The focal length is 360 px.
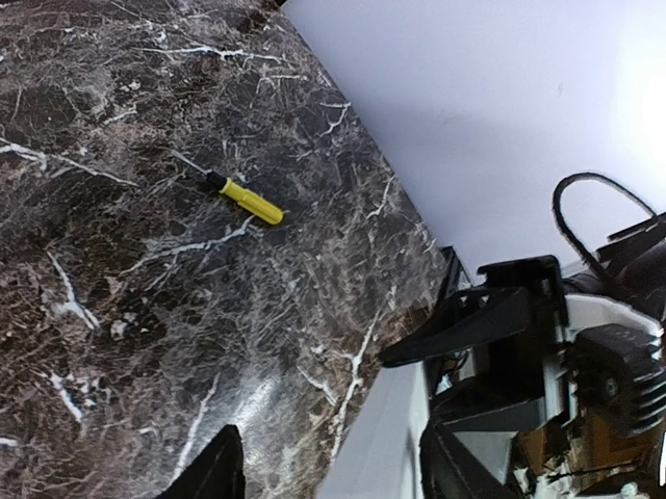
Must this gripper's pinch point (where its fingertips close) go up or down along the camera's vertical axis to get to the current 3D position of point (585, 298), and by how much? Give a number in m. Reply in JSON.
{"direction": "up", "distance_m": 0.029}

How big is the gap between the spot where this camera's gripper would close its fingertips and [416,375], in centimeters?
6.7

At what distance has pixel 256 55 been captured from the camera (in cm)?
50.6

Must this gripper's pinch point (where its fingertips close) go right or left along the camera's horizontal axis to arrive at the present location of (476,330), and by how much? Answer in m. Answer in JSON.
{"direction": "right", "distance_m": 0.071}

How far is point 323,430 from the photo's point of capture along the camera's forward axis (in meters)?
0.360

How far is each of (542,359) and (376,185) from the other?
514 millimetres

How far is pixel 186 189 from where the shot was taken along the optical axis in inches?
13.32

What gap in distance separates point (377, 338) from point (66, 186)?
0.419 metres

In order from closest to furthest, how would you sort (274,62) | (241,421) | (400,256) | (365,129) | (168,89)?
(241,421) < (168,89) < (274,62) < (400,256) < (365,129)

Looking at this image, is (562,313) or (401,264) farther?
(401,264)

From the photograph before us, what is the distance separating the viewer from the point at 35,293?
0.663ft

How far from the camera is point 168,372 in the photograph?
0.863 feet

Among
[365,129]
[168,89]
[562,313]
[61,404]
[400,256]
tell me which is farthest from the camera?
[365,129]

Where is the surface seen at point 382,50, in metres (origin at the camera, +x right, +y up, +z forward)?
(0.125, 0.427, 0.672)

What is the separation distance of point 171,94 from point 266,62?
222 mm

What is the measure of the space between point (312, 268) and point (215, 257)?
136 mm

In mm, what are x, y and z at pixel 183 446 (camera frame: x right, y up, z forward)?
(-115, -160, 247)

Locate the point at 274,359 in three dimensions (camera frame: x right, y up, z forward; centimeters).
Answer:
(-5.1, -11.0, 35.0)

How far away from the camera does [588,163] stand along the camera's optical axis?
1.935 ft

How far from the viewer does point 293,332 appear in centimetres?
38.0

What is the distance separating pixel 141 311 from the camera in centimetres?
26.5

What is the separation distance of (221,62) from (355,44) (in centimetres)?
37.9

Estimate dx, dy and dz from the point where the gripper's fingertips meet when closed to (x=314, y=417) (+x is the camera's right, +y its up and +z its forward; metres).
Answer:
(-0.012, -0.126, 0.266)

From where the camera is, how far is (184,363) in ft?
0.912

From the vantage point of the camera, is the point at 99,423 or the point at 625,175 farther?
the point at 625,175

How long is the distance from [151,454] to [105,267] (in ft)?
0.505

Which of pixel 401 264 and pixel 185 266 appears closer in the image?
pixel 185 266
